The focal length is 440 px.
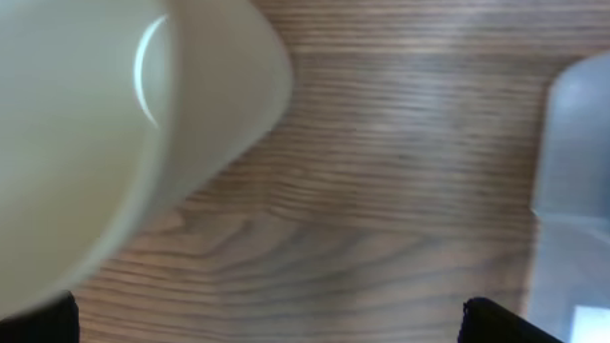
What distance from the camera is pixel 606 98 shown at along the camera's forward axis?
202mm

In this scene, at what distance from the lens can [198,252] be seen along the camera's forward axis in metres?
0.245

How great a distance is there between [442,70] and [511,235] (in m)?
0.088

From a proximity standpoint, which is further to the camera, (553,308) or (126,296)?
(126,296)

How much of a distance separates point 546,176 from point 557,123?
0.025 meters

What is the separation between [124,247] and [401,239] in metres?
0.158

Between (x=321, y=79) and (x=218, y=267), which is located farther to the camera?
(x=218, y=267)

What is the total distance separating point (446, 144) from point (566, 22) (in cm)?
7.5

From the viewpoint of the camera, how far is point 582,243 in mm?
215

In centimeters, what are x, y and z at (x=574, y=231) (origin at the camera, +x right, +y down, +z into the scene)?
(12.7, 2.8, 21.4)

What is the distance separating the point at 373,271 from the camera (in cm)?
23.4

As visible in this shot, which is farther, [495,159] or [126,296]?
[126,296]

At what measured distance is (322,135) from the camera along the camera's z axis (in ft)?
0.737

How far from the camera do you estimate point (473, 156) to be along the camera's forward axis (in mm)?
217

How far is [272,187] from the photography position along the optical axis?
0.764 ft

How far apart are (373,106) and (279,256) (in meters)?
0.095

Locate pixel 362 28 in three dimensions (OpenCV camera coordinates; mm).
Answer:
(28, -70, 213)

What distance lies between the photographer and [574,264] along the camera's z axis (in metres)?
0.217

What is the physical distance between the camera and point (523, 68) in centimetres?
20.7

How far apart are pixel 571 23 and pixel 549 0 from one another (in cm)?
1.4

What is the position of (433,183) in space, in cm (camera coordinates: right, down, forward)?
(6.3, 0.6, 22.2)
